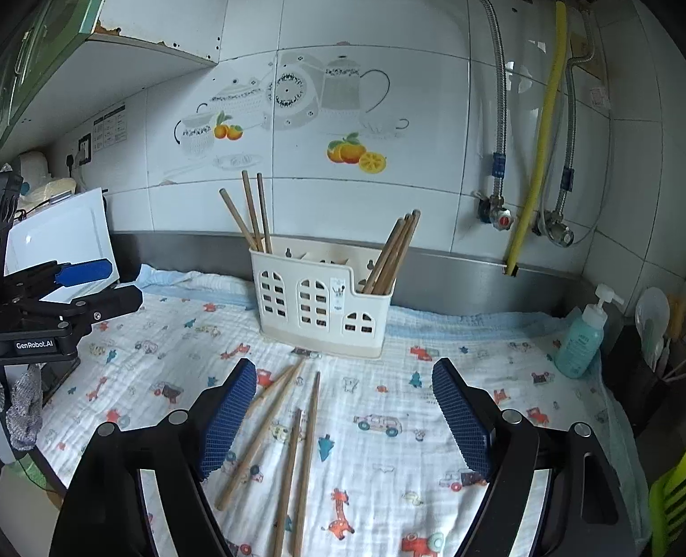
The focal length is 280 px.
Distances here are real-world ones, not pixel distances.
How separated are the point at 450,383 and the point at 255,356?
1.083 feet

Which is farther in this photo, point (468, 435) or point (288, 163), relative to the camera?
point (288, 163)

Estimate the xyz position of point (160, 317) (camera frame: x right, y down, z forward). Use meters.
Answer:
(-0.339, 0.068, 0.429)

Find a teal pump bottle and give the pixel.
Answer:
(583, 339)

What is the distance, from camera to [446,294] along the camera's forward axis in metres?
0.48

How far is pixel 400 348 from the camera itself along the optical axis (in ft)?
1.32

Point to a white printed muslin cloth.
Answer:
[433, 389]

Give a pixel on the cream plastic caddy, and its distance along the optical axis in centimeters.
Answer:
(321, 308), 35.5 centimeters

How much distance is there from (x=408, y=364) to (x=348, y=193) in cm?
29.3

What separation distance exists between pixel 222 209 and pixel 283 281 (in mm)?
262

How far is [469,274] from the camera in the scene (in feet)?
1.50

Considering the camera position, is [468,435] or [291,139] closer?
[468,435]

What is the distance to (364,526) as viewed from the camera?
17.1cm

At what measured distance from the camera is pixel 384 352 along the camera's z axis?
394 mm

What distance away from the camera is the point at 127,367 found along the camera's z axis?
1.005 feet

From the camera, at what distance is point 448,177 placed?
1.367 feet

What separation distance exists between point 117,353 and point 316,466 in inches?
14.35

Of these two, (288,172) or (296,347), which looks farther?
(288,172)

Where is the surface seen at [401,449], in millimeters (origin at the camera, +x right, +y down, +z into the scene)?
(62, 182, 249)

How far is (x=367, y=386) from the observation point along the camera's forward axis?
13.17 inches
